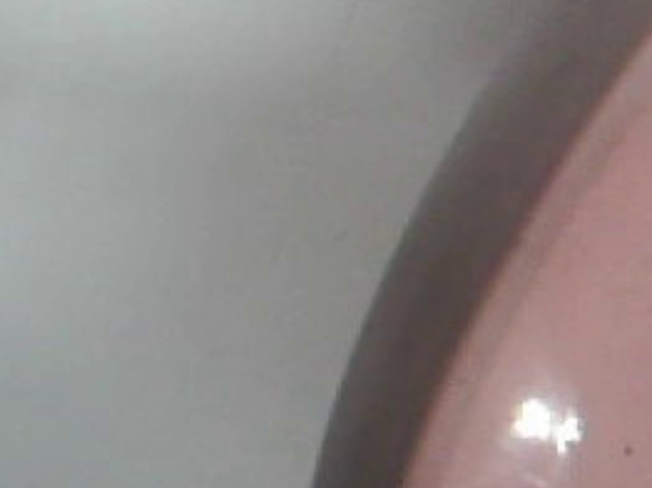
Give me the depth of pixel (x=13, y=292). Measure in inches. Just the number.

8.0

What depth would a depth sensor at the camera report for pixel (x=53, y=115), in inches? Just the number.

7.8

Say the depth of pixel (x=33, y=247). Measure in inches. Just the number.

8.0

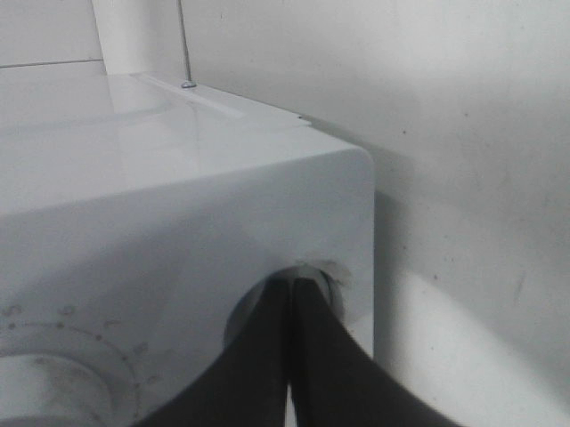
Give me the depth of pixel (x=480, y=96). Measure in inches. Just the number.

4.1

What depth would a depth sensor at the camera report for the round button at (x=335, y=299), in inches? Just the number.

4.9

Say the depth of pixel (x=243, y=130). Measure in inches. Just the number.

5.6

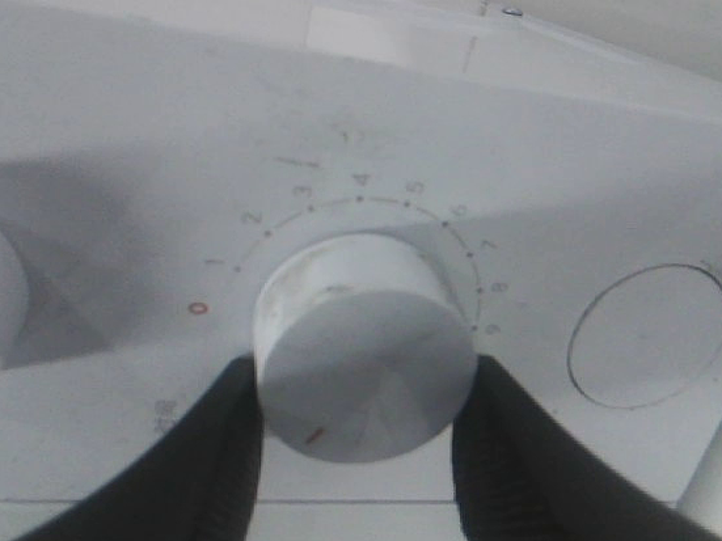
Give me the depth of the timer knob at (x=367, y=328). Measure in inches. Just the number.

4.0

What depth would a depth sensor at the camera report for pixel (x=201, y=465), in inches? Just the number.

3.2

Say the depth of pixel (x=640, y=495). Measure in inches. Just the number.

3.1

